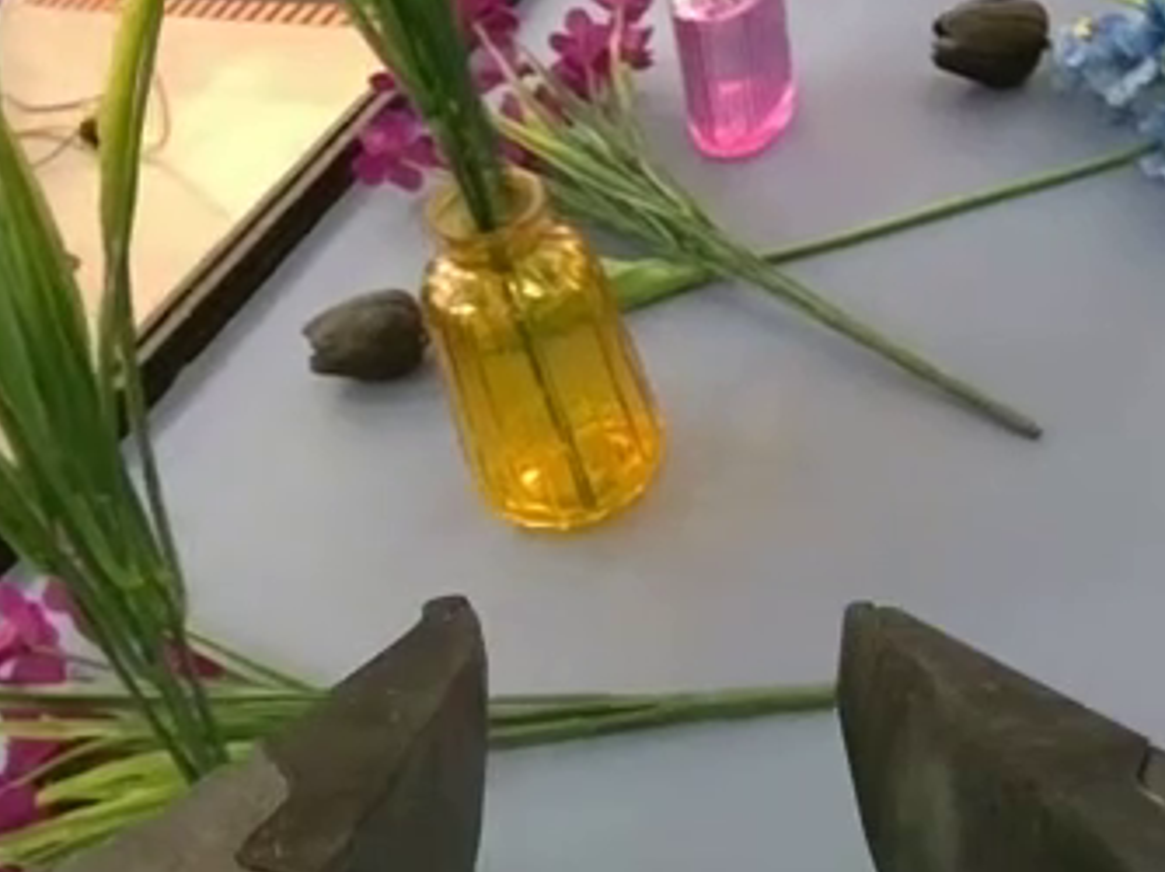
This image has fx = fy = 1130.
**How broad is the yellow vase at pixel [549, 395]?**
5.6 cm.

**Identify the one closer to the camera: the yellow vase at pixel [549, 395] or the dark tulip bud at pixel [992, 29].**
The yellow vase.

